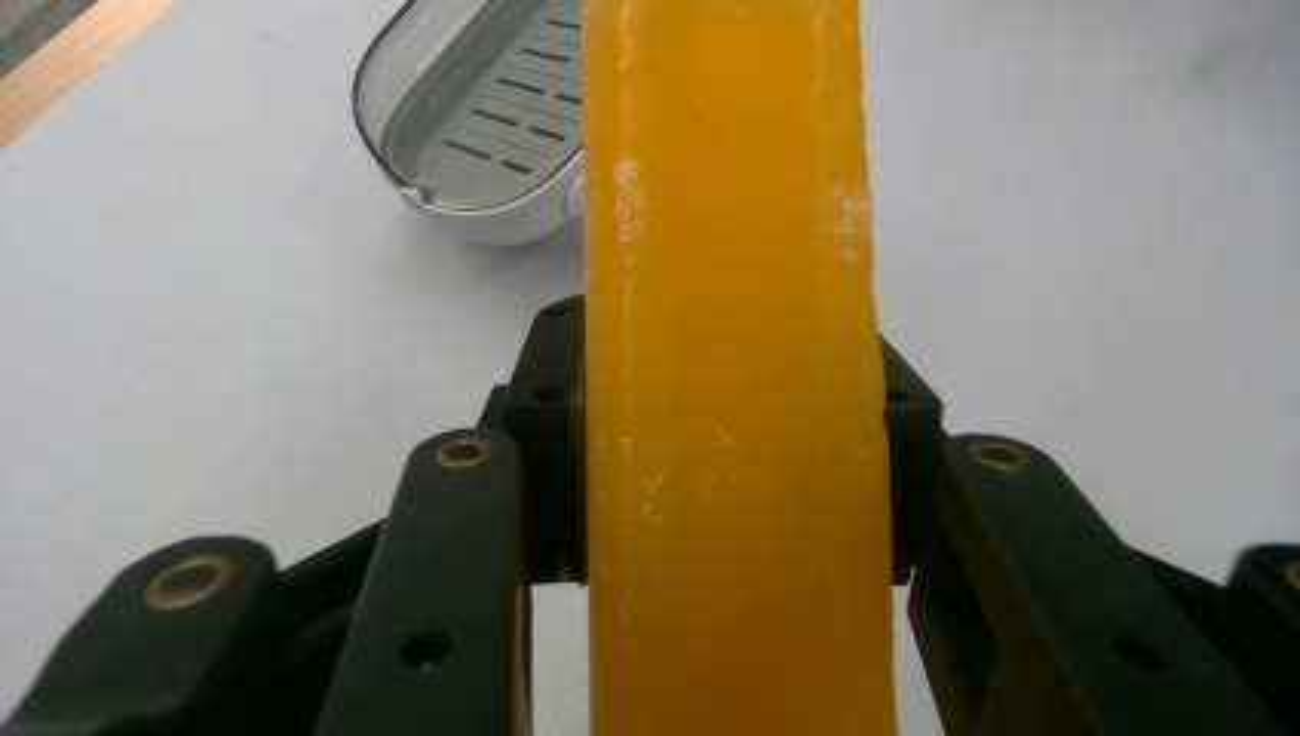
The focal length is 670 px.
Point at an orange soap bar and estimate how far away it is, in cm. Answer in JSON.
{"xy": [737, 452], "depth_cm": 7.3}
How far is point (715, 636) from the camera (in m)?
0.071
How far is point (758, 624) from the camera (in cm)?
7.2
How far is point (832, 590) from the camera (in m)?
0.073
